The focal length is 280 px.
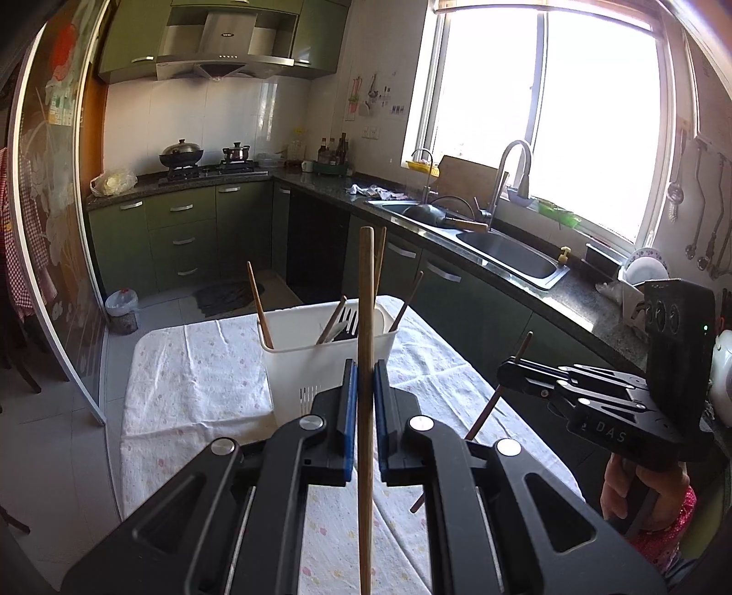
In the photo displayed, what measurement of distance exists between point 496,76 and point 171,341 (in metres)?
1.753

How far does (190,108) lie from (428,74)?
170.1 centimetres

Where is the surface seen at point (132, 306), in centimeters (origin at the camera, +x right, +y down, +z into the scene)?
(-138.7, 4.0, 127.4)

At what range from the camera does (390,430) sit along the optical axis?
0.077m

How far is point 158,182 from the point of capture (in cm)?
133.7

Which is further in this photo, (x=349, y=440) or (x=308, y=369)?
(x=308, y=369)

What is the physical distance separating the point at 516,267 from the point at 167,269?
1974mm

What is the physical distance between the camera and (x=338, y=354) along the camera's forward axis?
279mm

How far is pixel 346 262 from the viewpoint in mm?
1256

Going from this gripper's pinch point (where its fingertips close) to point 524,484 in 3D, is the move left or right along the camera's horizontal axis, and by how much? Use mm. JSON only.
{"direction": "right", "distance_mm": 39}

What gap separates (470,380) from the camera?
46.3 cm

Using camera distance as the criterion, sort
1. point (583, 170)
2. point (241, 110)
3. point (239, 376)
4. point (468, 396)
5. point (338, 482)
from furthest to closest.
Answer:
point (241, 110) → point (583, 170) → point (468, 396) → point (239, 376) → point (338, 482)

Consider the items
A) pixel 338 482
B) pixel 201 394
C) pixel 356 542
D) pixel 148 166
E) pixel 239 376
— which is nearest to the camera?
pixel 338 482

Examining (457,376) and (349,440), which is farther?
(457,376)

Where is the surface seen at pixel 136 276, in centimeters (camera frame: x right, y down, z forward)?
(-146.7, -15.2, 138.1)

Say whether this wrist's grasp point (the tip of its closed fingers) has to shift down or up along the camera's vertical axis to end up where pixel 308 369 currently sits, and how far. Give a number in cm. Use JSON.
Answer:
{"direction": "down", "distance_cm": 3.5}

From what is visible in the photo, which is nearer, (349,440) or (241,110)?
(349,440)

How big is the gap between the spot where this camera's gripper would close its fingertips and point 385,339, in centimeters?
16.6

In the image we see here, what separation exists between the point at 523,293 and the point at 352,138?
1713mm

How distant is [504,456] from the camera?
0.060 m

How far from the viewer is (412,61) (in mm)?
1235

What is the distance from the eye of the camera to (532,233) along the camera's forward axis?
1.078 metres

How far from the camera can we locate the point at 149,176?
4.764ft

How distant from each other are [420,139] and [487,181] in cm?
62.3

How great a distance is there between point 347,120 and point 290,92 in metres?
0.667

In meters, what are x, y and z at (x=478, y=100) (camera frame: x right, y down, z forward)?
(0.628, -1.090, 1.164)

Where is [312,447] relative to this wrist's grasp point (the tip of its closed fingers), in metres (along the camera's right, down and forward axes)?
(-0.014, 0.007, -0.059)
